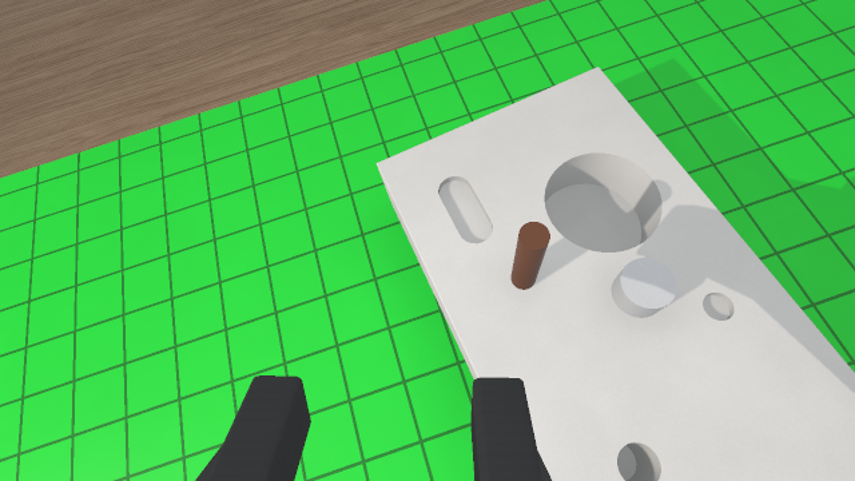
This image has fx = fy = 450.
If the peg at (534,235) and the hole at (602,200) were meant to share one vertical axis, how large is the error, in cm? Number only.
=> 5
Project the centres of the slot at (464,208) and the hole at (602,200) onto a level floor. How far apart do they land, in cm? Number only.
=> 6
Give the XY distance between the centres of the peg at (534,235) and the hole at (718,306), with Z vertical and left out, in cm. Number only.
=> 7
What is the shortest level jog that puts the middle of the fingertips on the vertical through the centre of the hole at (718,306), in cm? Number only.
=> 11
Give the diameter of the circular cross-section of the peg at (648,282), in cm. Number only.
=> 2
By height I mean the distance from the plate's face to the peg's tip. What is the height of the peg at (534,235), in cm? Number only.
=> 4
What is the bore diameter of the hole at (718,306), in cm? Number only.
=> 1
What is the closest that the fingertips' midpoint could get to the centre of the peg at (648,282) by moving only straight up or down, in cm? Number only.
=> 9
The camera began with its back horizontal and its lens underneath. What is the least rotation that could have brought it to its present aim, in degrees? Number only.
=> 24
